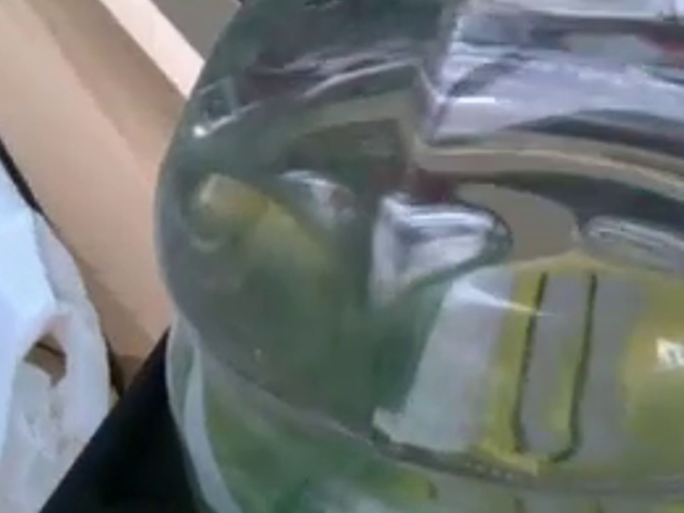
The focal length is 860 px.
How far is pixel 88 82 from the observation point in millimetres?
524

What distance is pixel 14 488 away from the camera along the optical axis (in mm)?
310

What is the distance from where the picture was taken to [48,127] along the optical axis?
53.7cm

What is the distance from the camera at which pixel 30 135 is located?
0.540 m

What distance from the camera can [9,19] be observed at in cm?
53.4

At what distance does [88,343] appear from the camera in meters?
0.362

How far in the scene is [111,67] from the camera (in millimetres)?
518
